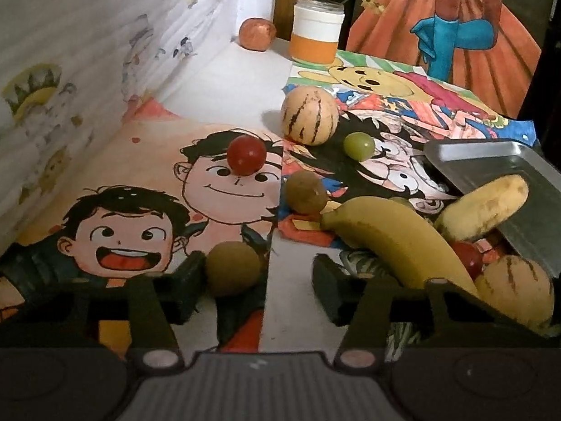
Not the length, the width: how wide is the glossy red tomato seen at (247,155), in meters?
0.030 meters
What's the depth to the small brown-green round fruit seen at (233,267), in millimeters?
148 millimeters
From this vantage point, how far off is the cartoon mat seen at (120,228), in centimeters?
18.4 centimeters
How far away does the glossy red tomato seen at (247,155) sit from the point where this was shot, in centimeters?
23.7 centimeters
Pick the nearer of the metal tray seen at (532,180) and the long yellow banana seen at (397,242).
The long yellow banana
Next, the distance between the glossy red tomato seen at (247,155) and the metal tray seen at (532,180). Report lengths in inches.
13.1 inches
